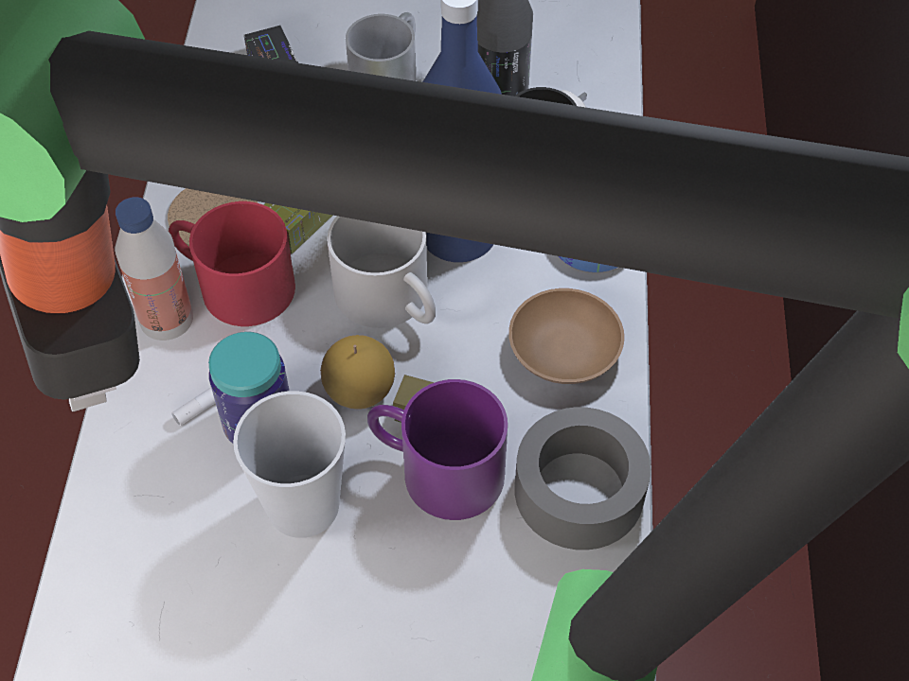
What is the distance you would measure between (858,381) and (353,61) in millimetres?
915

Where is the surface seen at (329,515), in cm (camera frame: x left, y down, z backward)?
(10.5, 14.8, -110.4)

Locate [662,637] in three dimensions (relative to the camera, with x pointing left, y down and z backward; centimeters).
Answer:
(-11.8, 16.9, -74.5)

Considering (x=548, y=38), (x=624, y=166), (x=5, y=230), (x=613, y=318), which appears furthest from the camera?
(x=548, y=38)

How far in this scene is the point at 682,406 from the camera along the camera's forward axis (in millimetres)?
1968

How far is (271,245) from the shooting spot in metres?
1.27

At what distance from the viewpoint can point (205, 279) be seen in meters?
1.20

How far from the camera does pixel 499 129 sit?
490 mm

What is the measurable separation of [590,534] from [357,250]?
37.5 centimetres

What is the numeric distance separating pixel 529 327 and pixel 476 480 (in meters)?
0.21

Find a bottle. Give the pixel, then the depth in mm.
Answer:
(151,271), 1151 mm

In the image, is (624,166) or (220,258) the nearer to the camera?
(624,166)

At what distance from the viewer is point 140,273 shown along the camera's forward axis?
3.775 ft

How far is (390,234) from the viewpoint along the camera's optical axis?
1263 mm

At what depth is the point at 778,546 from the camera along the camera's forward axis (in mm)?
629

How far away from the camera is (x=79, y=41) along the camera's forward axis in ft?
1.76

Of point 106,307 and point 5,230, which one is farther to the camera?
point 106,307

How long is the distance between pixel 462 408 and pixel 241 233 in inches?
11.70
